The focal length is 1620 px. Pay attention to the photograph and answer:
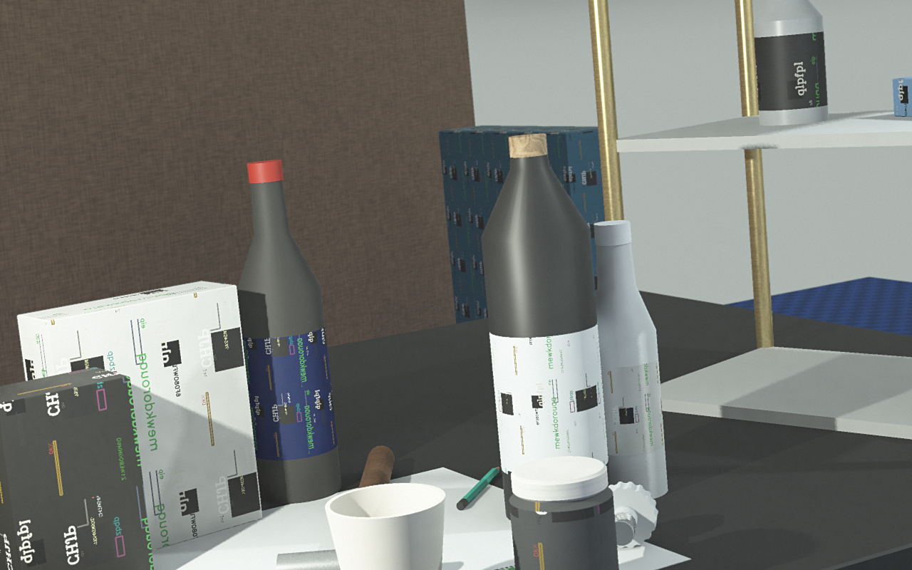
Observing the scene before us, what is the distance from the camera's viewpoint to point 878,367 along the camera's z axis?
1.70m

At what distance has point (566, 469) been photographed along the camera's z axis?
110.4 cm

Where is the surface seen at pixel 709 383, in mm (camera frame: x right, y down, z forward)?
(266, 104, 1697)

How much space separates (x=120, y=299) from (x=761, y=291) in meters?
0.80

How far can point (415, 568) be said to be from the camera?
107.0cm

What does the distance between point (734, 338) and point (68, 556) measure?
1012mm

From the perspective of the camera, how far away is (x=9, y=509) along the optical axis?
46.58 inches

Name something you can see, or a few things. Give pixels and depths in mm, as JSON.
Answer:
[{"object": "jar", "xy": [563, 515], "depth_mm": 1078}, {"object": "bottle", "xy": [628, 366], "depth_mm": 1328}]

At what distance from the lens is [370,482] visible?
4.541 ft

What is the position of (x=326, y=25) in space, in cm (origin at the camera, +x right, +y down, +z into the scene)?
(-44.9, -90.2, 561.3)

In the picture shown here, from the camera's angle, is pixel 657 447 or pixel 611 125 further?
pixel 611 125

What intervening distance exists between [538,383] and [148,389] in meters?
0.32

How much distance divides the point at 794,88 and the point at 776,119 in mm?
35

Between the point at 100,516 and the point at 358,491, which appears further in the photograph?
the point at 100,516

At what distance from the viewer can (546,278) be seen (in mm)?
1266

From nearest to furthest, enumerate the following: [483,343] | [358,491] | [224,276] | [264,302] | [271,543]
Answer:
[358,491], [271,543], [264,302], [483,343], [224,276]

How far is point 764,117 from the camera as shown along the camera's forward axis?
5.373ft

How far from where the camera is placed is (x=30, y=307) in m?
4.48
